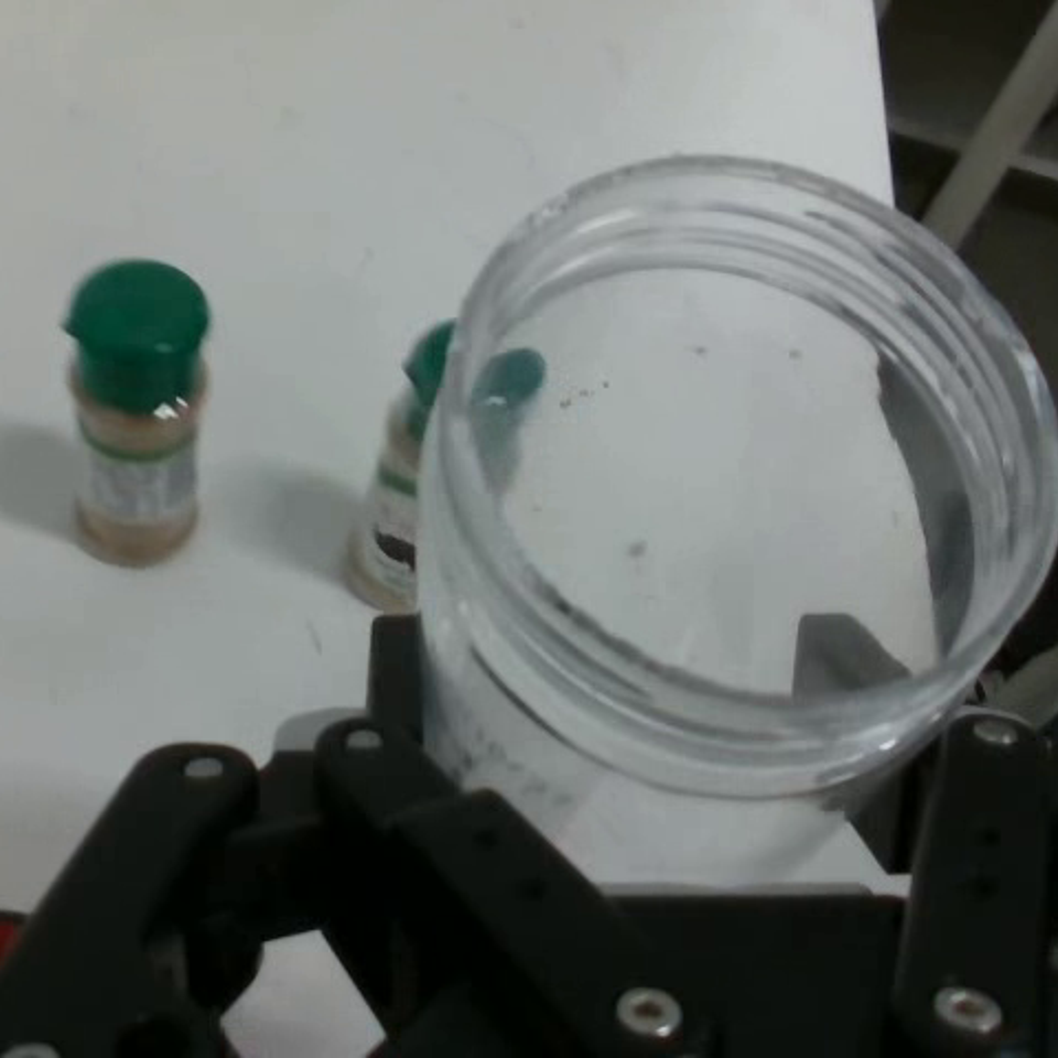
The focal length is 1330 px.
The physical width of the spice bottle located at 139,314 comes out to 1.3 inches.
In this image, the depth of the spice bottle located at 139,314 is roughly 13.6 inches.
